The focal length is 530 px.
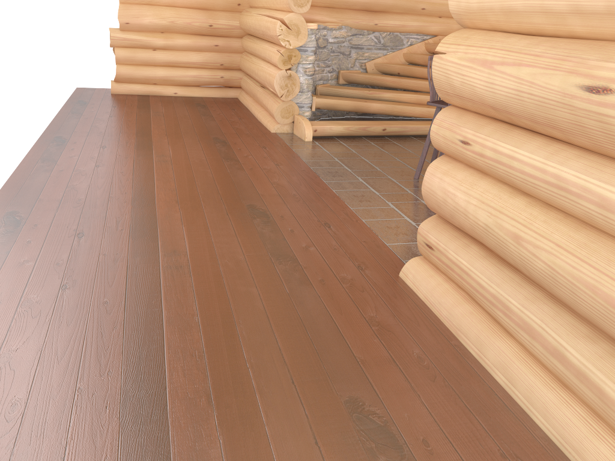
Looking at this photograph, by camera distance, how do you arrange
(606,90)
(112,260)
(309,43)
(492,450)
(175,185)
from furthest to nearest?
(309,43), (175,185), (112,260), (492,450), (606,90)

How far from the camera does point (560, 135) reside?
242 centimetres

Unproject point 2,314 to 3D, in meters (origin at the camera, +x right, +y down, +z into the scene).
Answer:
(-1.67, 0.46, 2.92)

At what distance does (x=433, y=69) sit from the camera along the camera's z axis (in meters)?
3.27

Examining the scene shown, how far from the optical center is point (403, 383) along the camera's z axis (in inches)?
103

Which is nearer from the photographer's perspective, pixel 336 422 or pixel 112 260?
pixel 336 422

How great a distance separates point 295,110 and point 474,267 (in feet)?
16.8

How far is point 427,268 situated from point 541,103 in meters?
1.43

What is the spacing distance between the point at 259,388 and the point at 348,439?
0.49 m

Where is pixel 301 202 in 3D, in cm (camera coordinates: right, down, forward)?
(-5, -26, 498)

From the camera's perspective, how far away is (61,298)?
10.3 ft

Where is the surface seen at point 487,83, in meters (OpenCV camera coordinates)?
(0.93, -0.76, 2.76)

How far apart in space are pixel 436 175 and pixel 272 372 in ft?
5.23

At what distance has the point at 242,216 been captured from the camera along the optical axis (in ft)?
14.9

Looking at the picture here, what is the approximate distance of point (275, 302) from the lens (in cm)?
325

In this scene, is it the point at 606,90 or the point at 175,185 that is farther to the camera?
the point at 175,185

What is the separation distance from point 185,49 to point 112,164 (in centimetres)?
491

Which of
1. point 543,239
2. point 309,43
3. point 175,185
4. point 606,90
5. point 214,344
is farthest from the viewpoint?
point 309,43

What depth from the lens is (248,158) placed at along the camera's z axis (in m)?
6.28

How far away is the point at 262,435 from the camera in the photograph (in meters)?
2.23

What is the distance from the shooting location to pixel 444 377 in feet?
8.80

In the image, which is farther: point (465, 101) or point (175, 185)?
point (175, 185)

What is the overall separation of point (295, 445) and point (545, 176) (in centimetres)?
162
